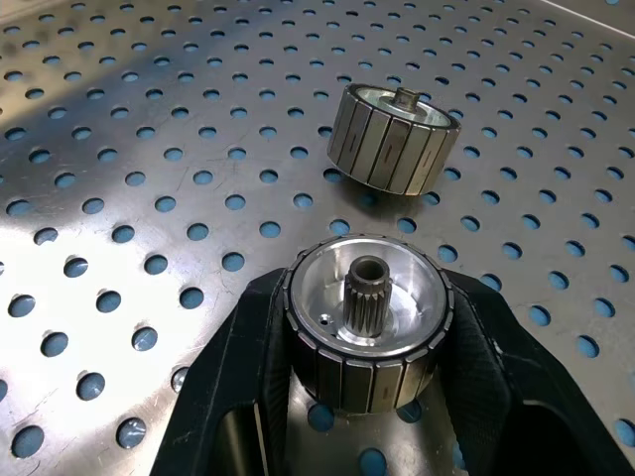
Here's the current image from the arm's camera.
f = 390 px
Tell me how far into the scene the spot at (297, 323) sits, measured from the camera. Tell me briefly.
Roughly 78 mm from the viewpoint.
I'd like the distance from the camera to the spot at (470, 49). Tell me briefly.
Around 186 mm.
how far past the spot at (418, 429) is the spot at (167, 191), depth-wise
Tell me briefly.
The spot at (167, 191) is farther by 33 mm.
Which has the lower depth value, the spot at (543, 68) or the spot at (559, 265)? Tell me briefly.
The spot at (559, 265) is closest.
